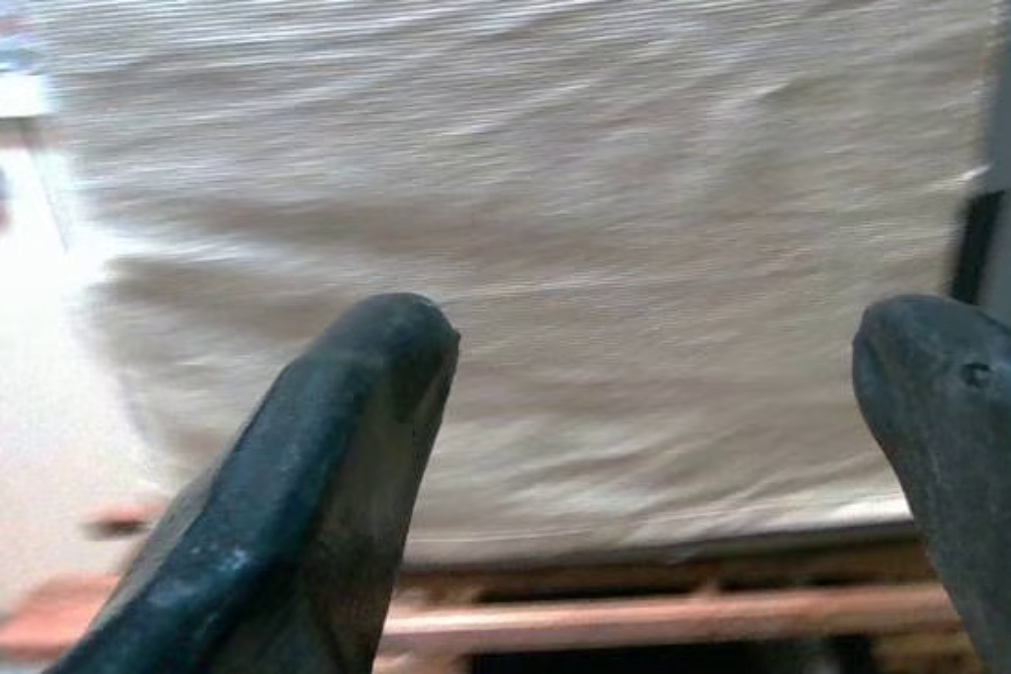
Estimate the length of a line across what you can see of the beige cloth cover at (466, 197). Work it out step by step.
True size ≈ 33.5 cm
Edges: (83, 197), (965, 197)
Size in the image = 965 - 83 = 882 px
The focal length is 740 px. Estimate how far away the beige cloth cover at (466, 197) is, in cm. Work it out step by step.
Distance = focal length · true size / size in the image = 740 · 33.5 / 882 = 28.1 cm
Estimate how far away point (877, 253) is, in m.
0.28
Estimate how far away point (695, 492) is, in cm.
32.5
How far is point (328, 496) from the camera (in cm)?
6.1
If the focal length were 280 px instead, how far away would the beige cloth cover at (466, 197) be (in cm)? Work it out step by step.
Distance = focal length · true size / size in the image = 280 · 33.5 / 882 = 10.6 cm
